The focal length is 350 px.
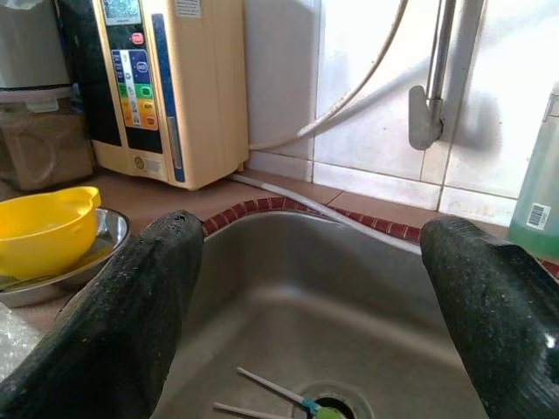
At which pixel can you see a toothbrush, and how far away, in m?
(285, 392), 0.401 m

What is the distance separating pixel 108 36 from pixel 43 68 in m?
0.13

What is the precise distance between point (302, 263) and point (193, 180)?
190 millimetres

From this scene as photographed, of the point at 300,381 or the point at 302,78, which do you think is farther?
the point at 302,78

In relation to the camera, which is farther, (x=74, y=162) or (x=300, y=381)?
(x=74, y=162)

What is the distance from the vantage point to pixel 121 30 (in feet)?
1.41

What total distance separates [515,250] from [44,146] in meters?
0.58

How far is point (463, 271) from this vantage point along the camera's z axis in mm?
79

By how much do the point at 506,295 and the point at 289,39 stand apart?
1.640 ft

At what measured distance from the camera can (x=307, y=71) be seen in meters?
0.50

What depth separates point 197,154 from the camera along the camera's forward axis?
0.47 meters

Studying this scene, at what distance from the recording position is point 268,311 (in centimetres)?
50.6

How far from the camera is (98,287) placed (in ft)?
0.20

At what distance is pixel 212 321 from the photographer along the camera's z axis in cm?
46.3

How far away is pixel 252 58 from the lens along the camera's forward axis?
1.763 ft

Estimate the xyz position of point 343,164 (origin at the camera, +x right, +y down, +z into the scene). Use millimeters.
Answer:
(96, -58, 517)

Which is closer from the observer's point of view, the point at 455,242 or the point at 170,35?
the point at 455,242

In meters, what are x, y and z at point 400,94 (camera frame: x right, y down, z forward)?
(0.154, -0.138, 0.440)
